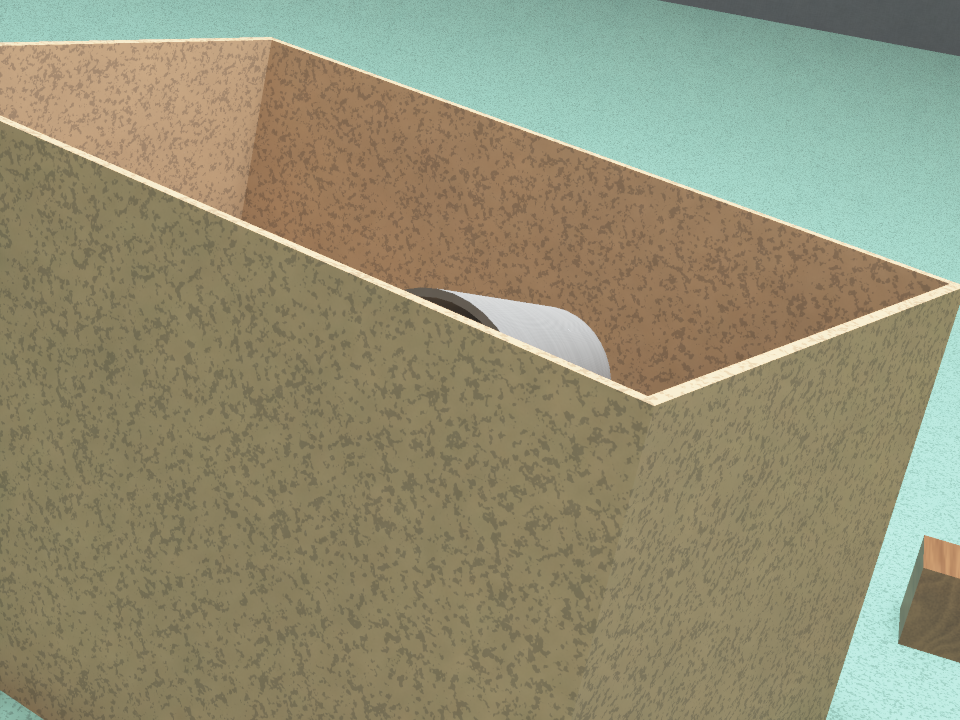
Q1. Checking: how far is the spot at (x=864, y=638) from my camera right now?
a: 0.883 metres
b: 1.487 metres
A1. a

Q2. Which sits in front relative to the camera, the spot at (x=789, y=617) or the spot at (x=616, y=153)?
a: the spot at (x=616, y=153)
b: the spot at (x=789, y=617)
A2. b

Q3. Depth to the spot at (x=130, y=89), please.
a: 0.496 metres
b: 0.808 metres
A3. b

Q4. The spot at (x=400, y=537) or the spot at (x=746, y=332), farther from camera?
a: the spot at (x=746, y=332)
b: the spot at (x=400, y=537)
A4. a

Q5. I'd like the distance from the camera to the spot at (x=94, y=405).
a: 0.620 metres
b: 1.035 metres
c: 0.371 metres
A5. a

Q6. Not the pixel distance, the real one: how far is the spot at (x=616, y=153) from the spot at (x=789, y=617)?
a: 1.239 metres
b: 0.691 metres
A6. a

